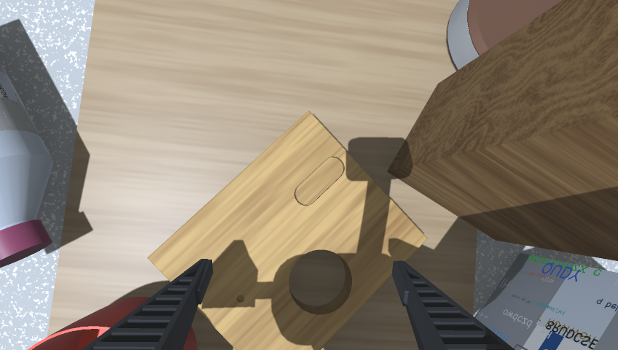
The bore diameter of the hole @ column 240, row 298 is 4 mm.
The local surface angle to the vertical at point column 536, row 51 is 0 deg.
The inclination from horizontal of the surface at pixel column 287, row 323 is 0 deg.
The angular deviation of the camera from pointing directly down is 8 deg.
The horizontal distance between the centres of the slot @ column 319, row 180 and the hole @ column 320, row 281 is 61 mm.
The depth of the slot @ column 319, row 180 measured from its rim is 4 mm.
